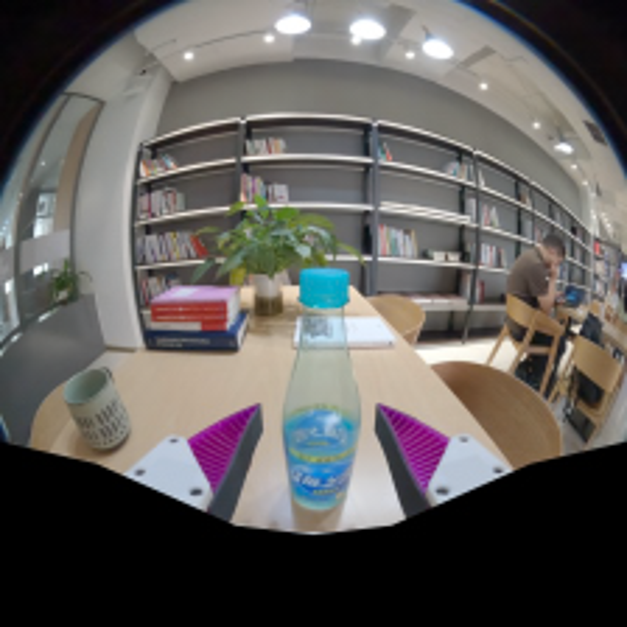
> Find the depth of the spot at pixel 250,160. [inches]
approx. 64.5 in
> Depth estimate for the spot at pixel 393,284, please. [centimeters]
approx. 232.4 cm
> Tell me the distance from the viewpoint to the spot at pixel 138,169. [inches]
approx. 59.7 in
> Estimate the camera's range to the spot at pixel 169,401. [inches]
approx. 13.3 in
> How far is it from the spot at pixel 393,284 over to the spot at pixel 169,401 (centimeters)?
approx. 227.4 cm
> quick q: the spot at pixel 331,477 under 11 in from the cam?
yes
